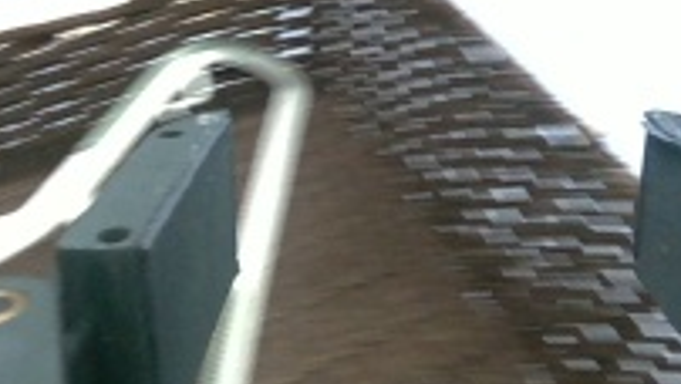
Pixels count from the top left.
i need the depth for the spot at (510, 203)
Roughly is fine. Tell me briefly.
The camera is separated from the spot at (510, 203) by 255 millimeters.
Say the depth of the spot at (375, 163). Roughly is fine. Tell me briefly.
The estimated depth of the spot at (375, 163) from the camera is 347 millimeters.
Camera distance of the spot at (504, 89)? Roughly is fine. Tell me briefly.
From the lens, the spot at (504, 89) is about 233 millimeters away.
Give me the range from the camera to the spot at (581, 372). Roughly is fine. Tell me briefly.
The range from the camera to the spot at (581, 372) is 254 millimeters.
